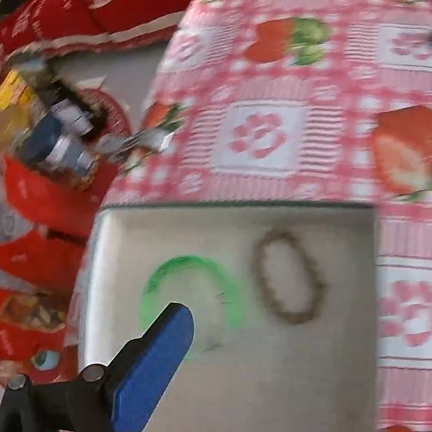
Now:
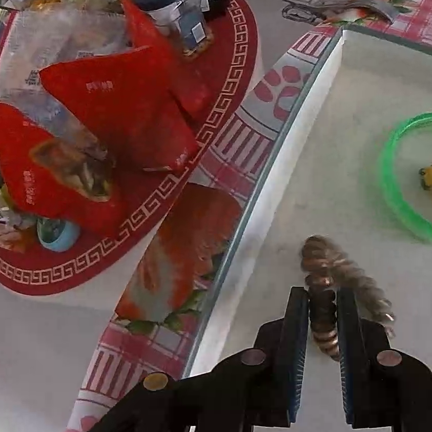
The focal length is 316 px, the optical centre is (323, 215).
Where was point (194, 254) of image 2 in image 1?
hidden
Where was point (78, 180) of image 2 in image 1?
[38, 321]
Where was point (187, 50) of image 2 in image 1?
[83, 177]
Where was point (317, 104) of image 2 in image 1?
[109, 274]
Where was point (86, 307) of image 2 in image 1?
hidden
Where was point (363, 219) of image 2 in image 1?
hidden
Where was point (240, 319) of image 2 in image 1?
hidden
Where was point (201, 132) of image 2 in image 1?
hidden
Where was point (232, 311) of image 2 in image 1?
hidden
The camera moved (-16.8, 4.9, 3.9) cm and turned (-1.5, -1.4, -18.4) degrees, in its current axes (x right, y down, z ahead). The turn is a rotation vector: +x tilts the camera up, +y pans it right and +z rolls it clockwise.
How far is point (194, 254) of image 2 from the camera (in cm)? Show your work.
Same point in image 1: hidden, so can't triangulate
Depth by eye ~ 14.8 cm
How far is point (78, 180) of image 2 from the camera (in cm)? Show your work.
Same point in image 1: (38, 321)
Lens distortion: too large to triangulate
Depth by eye ~ 28.4 cm
